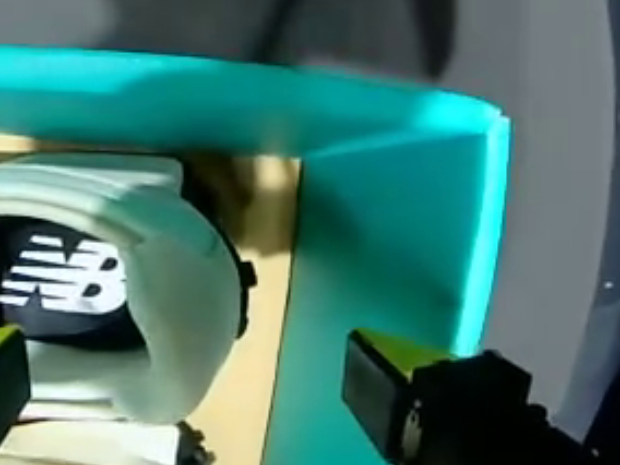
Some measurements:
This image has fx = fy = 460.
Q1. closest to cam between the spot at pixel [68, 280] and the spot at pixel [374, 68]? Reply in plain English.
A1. The spot at pixel [68, 280] is nearer.

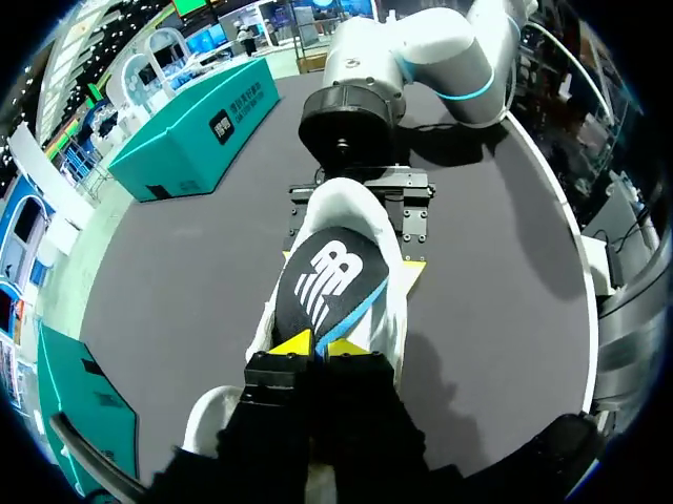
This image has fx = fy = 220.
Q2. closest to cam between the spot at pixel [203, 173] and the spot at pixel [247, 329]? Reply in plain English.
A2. The spot at pixel [247, 329] is nearer.

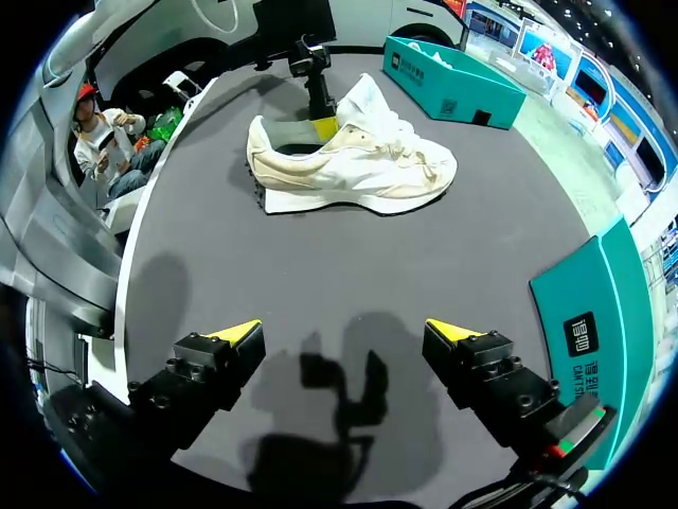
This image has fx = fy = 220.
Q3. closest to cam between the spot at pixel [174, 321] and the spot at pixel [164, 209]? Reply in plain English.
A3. The spot at pixel [174, 321] is nearer.

